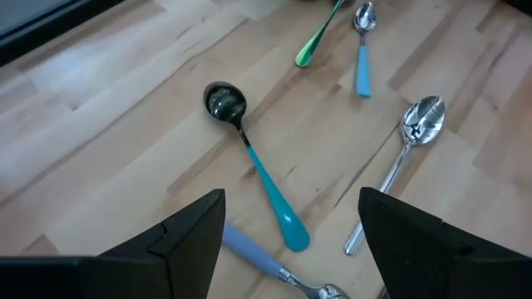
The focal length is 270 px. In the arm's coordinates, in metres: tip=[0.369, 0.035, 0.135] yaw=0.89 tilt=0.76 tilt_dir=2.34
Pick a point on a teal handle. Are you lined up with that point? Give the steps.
Teal handle: at (296, 236)
Spot straight below the gripper: (262, 236)
Gap right in the picture ≈ 0.031 m
Gap up in the picture ≈ 0.000 m
Picture right, in the arm's axes = (cos(yaw), sin(yaw)) = (cos(0.89), sin(0.89)) = (0.629, 0.777)
Picture up, in the arm's axes = (-sin(yaw), cos(yaw)) = (-0.777, 0.629)
Move = gap right × picture right + gap up × picture up = 0.031 × (0.629, 0.777) + 0.000 × (-0.777, 0.629) = (0.019, 0.024) m
New position = tip + move = (0.369, 0.035) + (0.019, 0.024) = (0.388, 0.059) m
Distance to move = √(0.019² + 0.024²) = 0.031 m
Lined up (within 0.02 m)? 0.031 ≥ 0.02, so no
